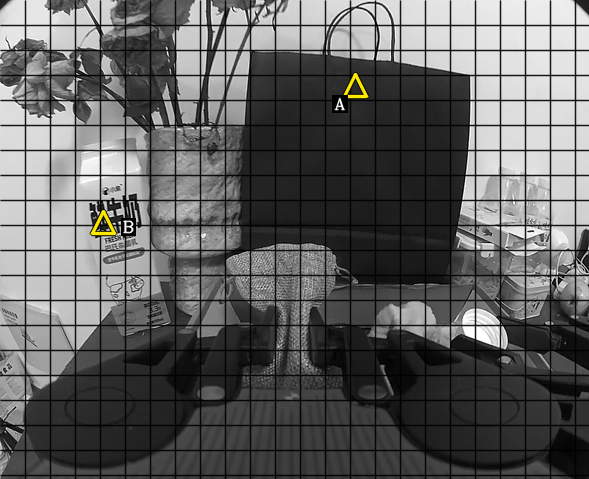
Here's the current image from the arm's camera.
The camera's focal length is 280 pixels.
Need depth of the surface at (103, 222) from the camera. about 24.3 cm
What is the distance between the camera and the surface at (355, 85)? about 25.1 cm
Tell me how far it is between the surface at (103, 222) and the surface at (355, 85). about 30.6 cm
